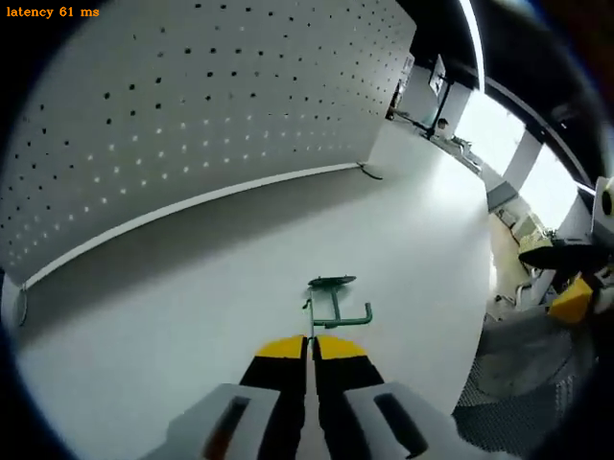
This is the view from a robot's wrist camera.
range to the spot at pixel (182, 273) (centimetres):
15.9
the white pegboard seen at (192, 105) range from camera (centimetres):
13.9
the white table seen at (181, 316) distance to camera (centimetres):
13.3
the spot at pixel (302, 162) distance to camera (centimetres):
30.1
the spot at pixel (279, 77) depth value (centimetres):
17.2
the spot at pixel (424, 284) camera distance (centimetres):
21.9
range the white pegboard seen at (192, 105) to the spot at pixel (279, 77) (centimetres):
10.2
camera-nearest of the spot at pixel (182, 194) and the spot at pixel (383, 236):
spot at pixel (182, 194)
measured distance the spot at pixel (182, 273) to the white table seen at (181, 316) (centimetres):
4.3
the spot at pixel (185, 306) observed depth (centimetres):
14.0
